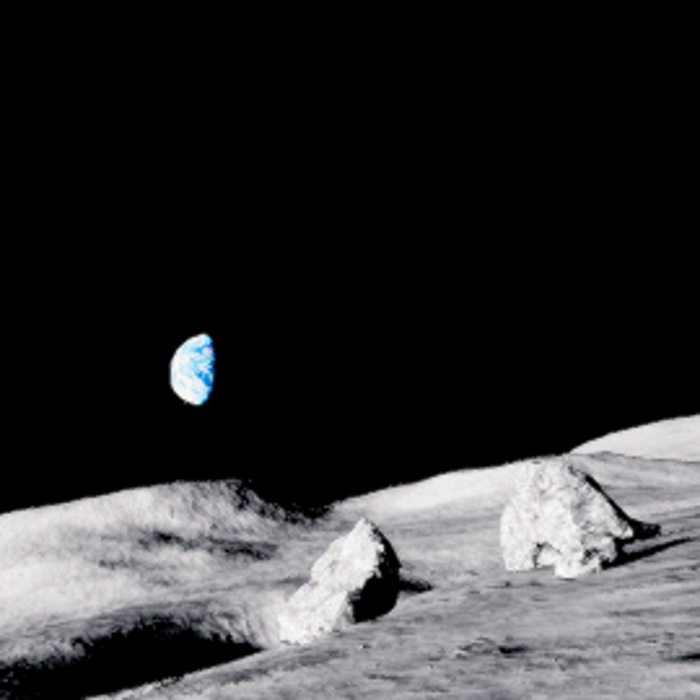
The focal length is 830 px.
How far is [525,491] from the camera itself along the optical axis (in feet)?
145

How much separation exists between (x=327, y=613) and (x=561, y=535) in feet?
41.5

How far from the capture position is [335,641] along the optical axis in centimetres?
2176

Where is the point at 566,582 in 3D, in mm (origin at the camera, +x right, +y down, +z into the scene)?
(6290, 6984, 23523)

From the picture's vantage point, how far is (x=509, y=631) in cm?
1554

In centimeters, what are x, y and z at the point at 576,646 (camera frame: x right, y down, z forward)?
(352, 473, 1242)

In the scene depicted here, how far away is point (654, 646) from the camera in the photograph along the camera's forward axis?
11.1 metres

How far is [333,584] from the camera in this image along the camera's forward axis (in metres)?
43.1

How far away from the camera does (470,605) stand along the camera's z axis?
22.9 m

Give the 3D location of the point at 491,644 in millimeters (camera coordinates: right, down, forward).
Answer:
(2585, 5520, 14599)

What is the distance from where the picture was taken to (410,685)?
12322mm

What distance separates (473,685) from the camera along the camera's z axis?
11209mm

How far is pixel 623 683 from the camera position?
368 inches

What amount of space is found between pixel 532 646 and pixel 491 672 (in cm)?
174
